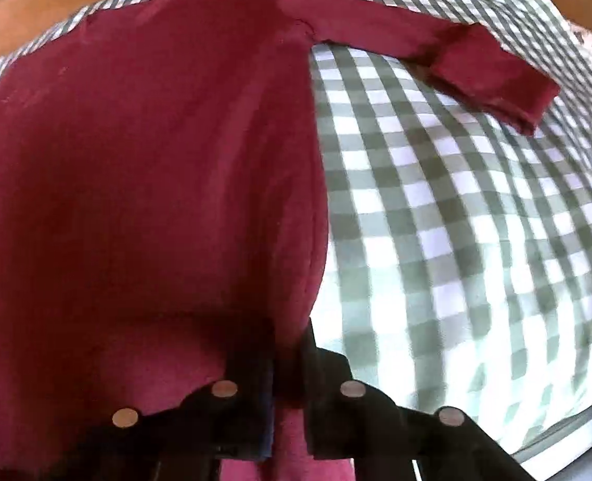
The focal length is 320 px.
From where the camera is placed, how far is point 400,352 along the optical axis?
13.2cm

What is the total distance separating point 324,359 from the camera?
9.1cm

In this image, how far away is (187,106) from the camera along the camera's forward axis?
172 mm

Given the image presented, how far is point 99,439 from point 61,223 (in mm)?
131

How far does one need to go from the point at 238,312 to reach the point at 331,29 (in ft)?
0.764

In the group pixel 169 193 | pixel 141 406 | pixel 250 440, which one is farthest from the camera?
pixel 169 193

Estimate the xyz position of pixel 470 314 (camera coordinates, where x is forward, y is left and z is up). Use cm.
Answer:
(13.8, -8.5, -3.5)

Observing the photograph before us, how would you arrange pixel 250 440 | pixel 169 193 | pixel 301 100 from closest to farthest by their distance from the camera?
pixel 250 440 < pixel 169 193 < pixel 301 100

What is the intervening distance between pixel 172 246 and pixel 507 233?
6.90 inches

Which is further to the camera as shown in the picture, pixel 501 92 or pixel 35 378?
pixel 501 92

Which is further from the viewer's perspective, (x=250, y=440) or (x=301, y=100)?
(x=301, y=100)

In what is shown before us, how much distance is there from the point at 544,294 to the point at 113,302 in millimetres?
225

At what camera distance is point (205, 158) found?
154 mm

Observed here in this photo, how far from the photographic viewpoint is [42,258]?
5.12 inches

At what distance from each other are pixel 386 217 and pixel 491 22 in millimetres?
419

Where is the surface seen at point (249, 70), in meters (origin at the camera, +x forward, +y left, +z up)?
(0.187, 0.029, 0.110)

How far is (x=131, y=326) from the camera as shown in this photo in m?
0.118

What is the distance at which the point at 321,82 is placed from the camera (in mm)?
210

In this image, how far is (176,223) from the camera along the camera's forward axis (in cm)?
13.9

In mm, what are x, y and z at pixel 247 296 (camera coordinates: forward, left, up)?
(126, 19, -22)

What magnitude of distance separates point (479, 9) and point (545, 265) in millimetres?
421

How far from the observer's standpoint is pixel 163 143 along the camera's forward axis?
0.526 feet

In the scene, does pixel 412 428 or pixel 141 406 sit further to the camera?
pixel 141 406
